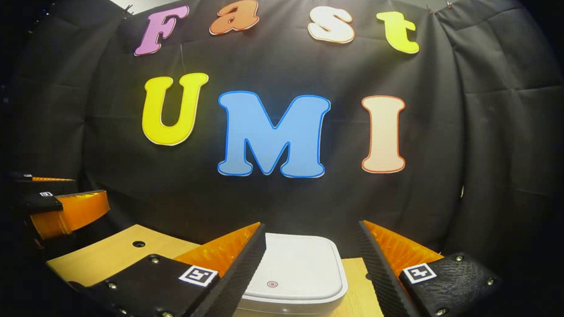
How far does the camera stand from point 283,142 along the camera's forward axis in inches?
23.47

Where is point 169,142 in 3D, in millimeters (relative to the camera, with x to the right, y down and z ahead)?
(-402, -55, 615)

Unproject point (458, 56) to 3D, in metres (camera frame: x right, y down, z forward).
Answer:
(0.780, -0.513, 0.487)

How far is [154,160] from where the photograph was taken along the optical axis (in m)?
0.625

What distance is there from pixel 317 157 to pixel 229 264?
53.6 centimetres

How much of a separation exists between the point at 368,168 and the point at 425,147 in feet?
0.845

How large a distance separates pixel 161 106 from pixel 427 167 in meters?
1.026

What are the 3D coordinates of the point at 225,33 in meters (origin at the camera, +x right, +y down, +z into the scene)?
(-0.236, -0.509, 0.568)

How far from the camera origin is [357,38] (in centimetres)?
55.6

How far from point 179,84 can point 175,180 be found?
0.389m

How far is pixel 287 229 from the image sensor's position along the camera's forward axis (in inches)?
25.03

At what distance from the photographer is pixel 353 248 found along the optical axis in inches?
25.64

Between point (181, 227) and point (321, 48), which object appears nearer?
point (321, 48)

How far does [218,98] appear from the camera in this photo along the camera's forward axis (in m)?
0.594

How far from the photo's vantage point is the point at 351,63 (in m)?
0.561

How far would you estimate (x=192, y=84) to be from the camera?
1.935 ft

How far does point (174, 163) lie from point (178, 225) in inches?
11.04

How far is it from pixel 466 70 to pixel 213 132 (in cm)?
106.0

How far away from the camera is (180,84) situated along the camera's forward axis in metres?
0.597
